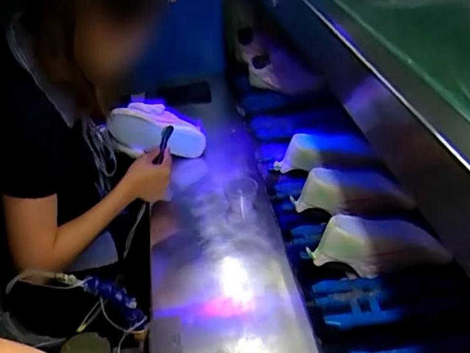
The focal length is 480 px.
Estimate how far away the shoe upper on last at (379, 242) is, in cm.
76.9
